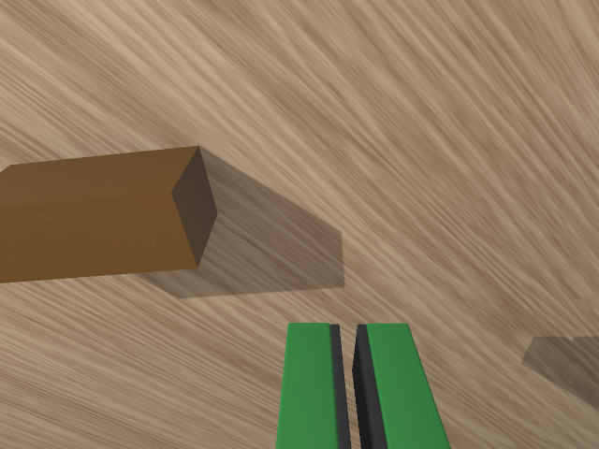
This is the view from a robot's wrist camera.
How far into the scene is pixel (269,310), counting from the camera, in cm? Round it. Tell me briefly.
Answer: It's roughly 17cm from the lens.
Please compute the straight-line distance between the block located at (105,215) and pixel (373,134). Report lengths in cm. Round it. Tell me briefly.
Answer: I get 8cm.
Could you estimate how far the block located at (105,215) is from the camera, in cm? Round it. Tell me briefly.
Answer: Its depth is about 10cm.
which of pixel (435,223) and pixel (339,65) does the camera see from farther away
Tell me briefly.
Answer: It's pixel (435,223).
What distance is pixel (190,380) from the camera at, in cm? Round it. Tell me briefly.
Answer: About 20cm.
If you measured from the camera, would pixel (487,50) or pixel (536,354) be closer? Tell me briefly.
Answer: Pixel (487,50) is the nearer one.
How far does pixel (373,134) lie from the point of view of this shot, in cm? Round it. Tell me briefly.
Answer: I'd estimate 12cm.
